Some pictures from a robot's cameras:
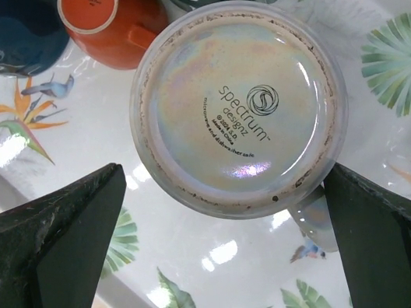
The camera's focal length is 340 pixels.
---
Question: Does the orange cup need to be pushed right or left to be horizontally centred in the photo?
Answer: right

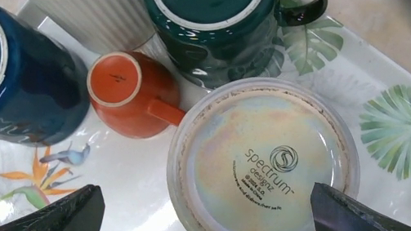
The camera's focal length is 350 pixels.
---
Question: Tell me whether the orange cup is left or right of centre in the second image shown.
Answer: left

